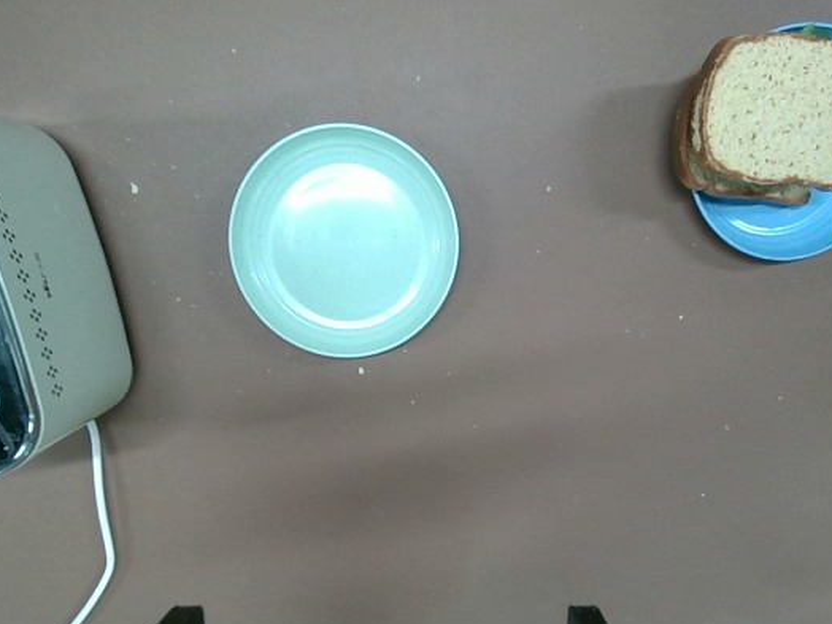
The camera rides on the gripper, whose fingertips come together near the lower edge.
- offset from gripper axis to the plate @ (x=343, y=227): 2.6 inches to the left / 6.6 inches up
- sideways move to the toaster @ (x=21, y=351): 9.8 inches to the left
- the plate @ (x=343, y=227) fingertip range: 17.2 inches
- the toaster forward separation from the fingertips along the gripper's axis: 9.1 inches
